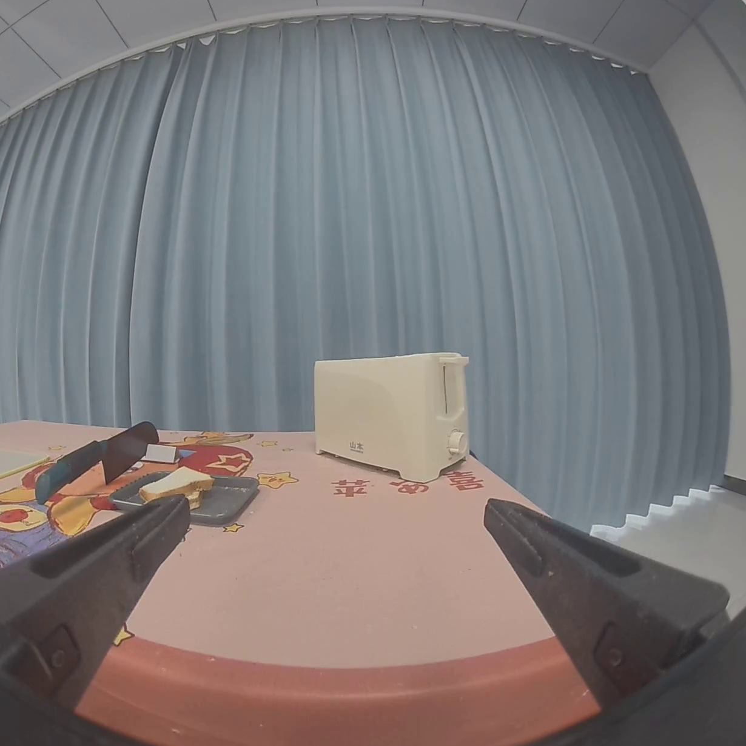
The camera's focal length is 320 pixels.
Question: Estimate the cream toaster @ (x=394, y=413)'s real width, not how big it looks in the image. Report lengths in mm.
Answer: About 149 millimeters, judging by the image.

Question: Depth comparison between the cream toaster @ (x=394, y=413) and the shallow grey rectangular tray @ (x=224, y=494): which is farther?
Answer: I think the cream toaster.

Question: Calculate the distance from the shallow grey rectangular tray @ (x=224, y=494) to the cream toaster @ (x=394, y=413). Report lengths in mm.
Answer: Somewhere around 230 millimeters.

